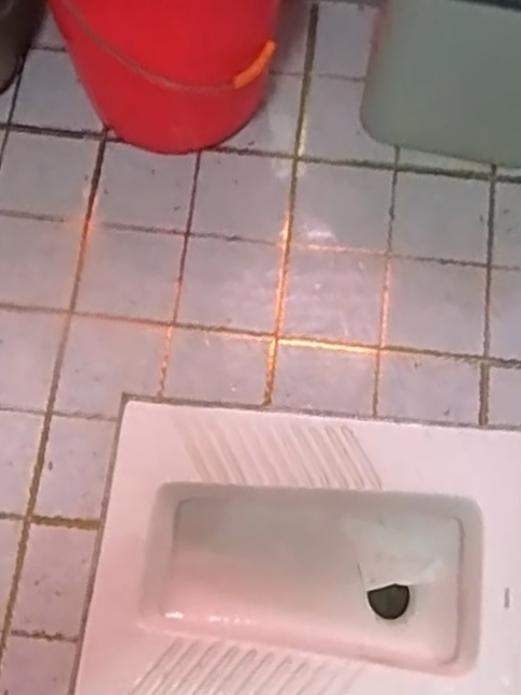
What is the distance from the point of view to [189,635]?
898mm

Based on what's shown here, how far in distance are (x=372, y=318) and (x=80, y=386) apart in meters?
0.43

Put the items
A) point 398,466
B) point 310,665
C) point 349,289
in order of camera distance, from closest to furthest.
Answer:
1. point 310,665
2. point 398,466
3. point 349,289

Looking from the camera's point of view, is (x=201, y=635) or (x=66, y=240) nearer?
(x=201, y=635)

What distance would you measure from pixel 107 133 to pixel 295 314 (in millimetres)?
389

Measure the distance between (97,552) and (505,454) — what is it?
0.57 meters

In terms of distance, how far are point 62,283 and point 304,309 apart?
351 mm

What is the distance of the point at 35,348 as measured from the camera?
1028mm

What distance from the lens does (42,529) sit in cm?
93.2

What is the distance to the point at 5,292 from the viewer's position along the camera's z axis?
3.496 ft

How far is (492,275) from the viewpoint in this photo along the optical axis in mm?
1107

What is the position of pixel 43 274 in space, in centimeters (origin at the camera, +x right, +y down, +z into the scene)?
(-31.4, -9.9, 108.1)

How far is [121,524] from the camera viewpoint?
94.5 centimetres

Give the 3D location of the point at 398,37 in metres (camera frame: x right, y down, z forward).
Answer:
(0.176, -0.391, 1.025)

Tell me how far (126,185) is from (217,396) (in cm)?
35.6

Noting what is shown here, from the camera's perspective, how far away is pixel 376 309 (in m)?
1.09

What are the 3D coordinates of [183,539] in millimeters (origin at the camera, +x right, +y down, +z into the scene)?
(-111, 278, 1021)

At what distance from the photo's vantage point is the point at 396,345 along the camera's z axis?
3.491ft

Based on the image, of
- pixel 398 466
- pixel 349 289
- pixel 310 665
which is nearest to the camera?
pixel 310 665

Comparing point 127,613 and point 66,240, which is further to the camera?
point 66,240

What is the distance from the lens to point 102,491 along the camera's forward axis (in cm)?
95.5

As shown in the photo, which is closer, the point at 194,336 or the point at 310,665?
the point at 310,665

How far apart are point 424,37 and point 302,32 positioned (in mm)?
274
